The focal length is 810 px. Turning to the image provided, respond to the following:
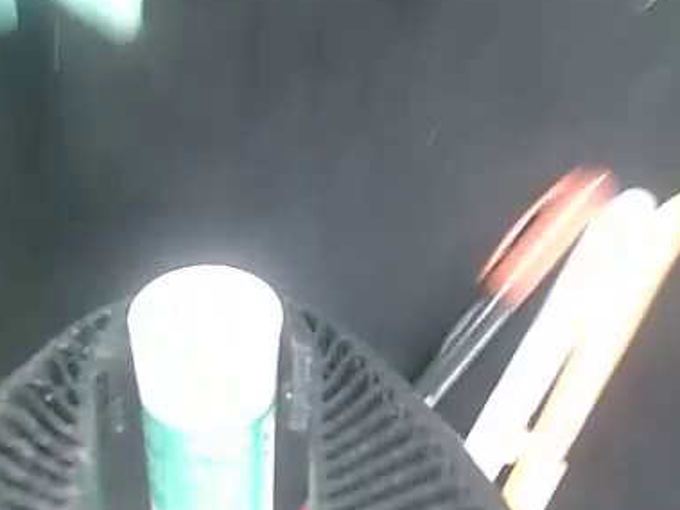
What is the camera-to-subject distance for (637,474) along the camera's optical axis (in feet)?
0.831

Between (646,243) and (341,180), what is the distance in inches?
3.63

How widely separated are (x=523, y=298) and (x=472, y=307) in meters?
0.015

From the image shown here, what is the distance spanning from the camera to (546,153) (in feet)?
0.785

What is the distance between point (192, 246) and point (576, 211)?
11.1cm

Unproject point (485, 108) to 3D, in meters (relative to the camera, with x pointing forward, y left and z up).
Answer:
(0.234, -0.041, 0.041)

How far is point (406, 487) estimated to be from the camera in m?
0.097

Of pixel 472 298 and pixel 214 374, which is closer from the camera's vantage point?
pixel 214 374

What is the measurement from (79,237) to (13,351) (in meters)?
0.034

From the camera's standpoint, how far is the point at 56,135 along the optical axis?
0.206 m

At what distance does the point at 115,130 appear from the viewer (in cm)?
21.0

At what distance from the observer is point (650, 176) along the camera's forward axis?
24.7cm

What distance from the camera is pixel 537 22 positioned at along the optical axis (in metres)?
0.236

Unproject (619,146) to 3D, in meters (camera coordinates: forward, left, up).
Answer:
(0.244, -0.080, 0.032)

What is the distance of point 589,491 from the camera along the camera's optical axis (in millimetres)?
250

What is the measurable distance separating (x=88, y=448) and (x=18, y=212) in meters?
0.124

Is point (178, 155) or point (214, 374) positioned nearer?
point (214, 374)

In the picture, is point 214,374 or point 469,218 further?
point 469,218

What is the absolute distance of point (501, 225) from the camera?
0.780 ft

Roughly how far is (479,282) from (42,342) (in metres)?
0.122

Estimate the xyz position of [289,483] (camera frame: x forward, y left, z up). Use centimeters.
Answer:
(21.3, 1.3, -5.9)
